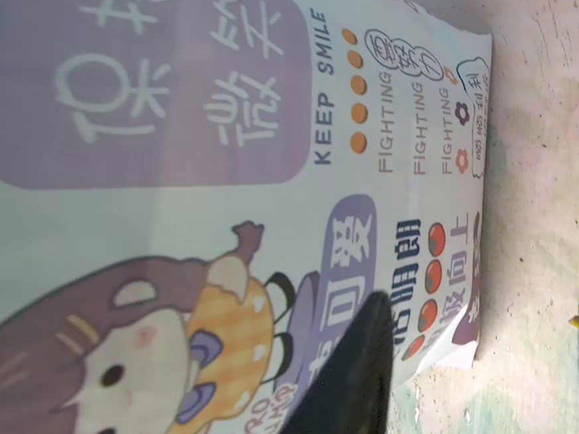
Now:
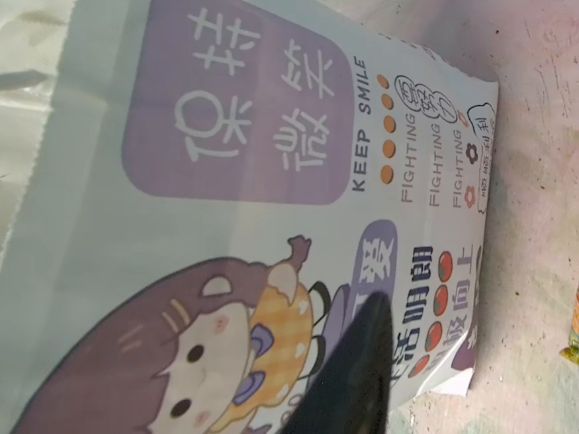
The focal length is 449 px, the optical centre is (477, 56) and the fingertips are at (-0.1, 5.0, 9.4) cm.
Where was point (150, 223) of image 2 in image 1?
[24, 224]
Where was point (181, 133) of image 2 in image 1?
[67, 108]
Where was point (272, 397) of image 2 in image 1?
[229, 408]
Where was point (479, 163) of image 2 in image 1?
[471, 123]
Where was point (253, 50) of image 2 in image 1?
[169, 2]
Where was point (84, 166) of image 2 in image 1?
out of view
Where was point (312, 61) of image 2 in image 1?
[253, 14]
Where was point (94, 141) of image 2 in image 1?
out of view
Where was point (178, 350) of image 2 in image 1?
[87, 374]
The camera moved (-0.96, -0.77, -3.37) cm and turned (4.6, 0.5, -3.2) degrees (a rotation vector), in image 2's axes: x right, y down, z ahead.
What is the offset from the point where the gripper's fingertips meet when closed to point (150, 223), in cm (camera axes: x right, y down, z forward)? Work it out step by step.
Match in image 1: (24, 224)
Lens distortion: small
Without the rotation = (24, 224) rotated by (-4.6, -0.5, 3.2) degrees = (-9, 241)
Shift in x = -9 − 150 = -159 px
Pixels from centre = -9 − 477 = -486 px
Depth = (focal length × move right − pixels from centre × move ahead) / shift = (449 × (-0.96) − (-486) × (-3.37)) / (-159) = (-431.04 − 1637.82) / (-159) = -2068.86 / (-159) = 13.0 cm
Right of the camera ≈ -9.5 cm
Down from the camera ≈ 4.5 cm
Offset = (right, down, depth) − fingertips = (-9.5, 4.5, 13.0) − (-0.1, 5.0, 9.4) = (-9.4, -0.5, 3.6) cm
Between the fingers? no
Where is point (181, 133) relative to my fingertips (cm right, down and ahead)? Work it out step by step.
Match in image 1: (67, 108)
Lens distortion: small
Without the rotation = (67, 108) rotated by (-4.6, -0.5, 3.2) degrees = (52, 122)
Shift in x = 52 − 181 = -129 px
Pixels from centre = 52 − 477 = -425 px
Depth = (focal length × move right − pixels from centre × move ahead) / shift = (449 × (-0.96) − (-425) × (-3.37)) / (-129) = (-431.04 − 1432.25) / (-129) = -1863.29 / (-129) = 14.4 cm
Right of the camera ≈ -9.5 cm
Down from the camera ≈ 2.3 cm
Offset = (right, down, depth) − fingertips = (-9.5, 2.3, 14.4) − (-0.1, 5.0, 9.4) = (-9.4, -2.7, 5.0) cm
Between the fingers? no
